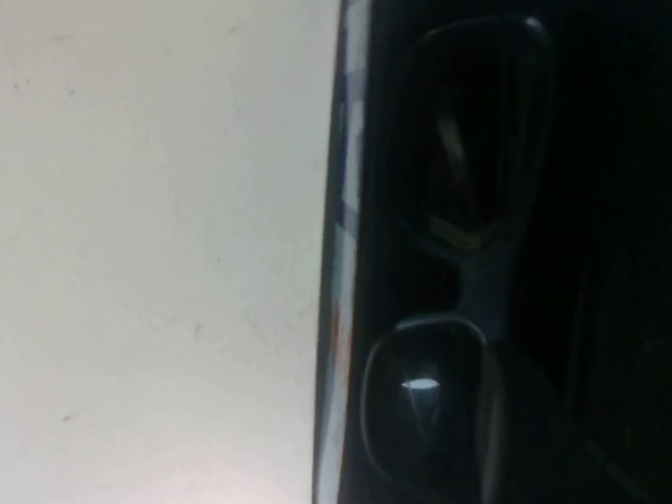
Estimate the distance between the camera and point (67, 97).
18.0 cm
Say which is nearer to the lens: point (127, 23) or point (331, 324).
point (127, 23)
What's the distance from my viewpoint to point (145, 467)?
20.9 cm
From the camera's point of view, is point (66, 483) more than 10 cm away?
yes
Let me know the depth of point (179, 335).
20.0 cm
Work out how far point (334, 367) is from the camera's viewpoint.
20.5 cm
